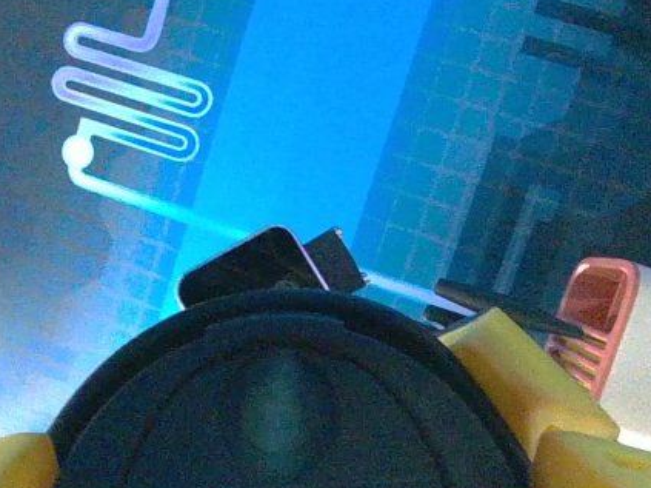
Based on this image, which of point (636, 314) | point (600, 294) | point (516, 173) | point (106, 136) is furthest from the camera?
point (106, 136)

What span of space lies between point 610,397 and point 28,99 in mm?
692

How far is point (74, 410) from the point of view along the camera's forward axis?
9.1cm

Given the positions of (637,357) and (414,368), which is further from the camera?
(637,357)

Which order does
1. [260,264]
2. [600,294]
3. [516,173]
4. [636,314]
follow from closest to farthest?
1. [260,264]
2. [636,314]
3. [600,294]
4. [516,173]

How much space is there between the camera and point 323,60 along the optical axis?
2.236ft

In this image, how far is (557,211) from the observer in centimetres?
66.4

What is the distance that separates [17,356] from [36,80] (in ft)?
1.13

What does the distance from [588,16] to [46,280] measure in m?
0.69

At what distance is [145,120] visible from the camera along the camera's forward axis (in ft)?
2.31

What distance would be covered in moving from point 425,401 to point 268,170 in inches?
24.23

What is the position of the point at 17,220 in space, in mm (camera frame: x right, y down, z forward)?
(-385, -29, 726)

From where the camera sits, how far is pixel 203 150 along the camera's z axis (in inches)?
27.54

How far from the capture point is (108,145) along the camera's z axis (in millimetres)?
710

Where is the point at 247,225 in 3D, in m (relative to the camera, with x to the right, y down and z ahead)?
(-0.092, -0.022, 0.699)

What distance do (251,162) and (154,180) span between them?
120mm

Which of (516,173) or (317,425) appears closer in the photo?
(317,425)

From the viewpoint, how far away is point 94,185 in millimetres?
714

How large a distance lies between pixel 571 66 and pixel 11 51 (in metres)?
0.65

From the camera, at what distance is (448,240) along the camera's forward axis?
677mm

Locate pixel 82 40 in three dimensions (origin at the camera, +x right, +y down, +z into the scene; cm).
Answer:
(-29.4, -24.6, 70.5)

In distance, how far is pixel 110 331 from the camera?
28.41 inches

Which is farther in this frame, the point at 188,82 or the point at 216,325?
the point at 188,82
